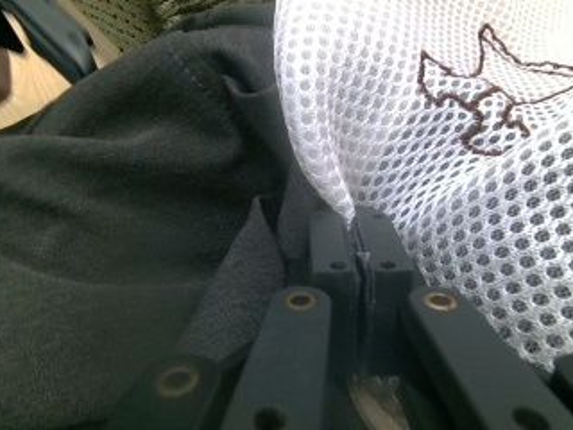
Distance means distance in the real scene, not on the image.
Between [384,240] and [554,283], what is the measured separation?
2.23 inches

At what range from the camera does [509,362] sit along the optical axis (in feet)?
0.18

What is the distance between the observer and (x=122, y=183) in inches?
6.09

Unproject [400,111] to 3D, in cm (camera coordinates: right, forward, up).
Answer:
(4.8, 16.3, 4.4)

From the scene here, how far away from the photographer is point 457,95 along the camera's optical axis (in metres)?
0.17

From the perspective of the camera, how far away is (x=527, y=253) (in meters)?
0.11

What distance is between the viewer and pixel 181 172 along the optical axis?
16.4cm

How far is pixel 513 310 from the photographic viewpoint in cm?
11.4

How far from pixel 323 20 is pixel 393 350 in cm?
10.2

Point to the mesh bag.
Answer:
(557, 223)

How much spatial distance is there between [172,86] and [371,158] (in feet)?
0.29

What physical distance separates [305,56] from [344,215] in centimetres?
5.1

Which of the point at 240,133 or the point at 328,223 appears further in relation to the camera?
the point at 240,133

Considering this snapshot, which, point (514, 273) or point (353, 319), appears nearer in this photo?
point (353, 319)

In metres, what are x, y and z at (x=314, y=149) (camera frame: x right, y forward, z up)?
(0.009, 0.122, 0.020)

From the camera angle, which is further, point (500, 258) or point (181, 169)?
point (181, 169)

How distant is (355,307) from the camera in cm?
8.3

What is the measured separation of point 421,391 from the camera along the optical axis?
68 mm
